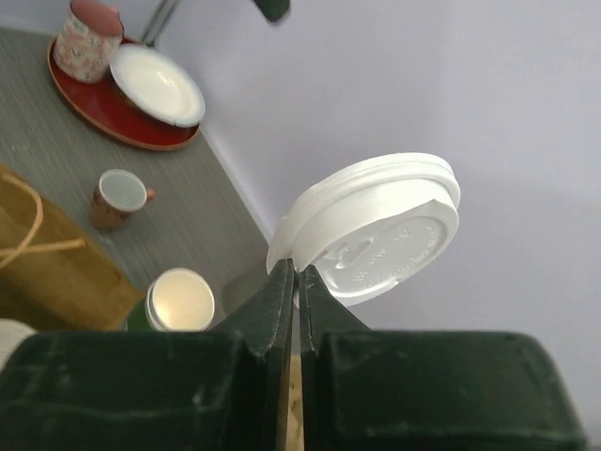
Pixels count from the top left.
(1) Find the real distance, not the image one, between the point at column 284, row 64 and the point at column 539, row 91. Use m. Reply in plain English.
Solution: I get 0.460 metres.
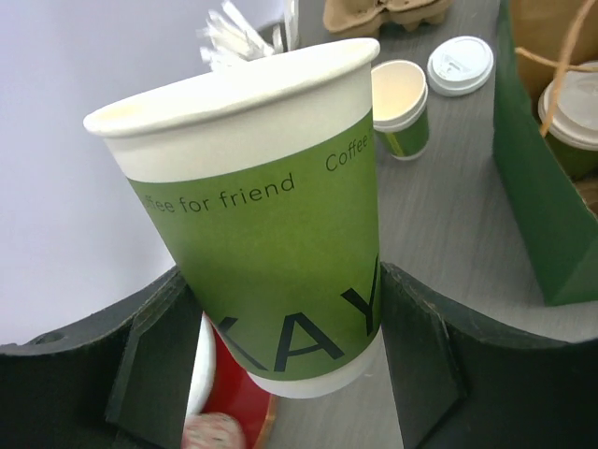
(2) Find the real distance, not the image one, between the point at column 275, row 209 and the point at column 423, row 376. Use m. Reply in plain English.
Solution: I get 0.060 metres.
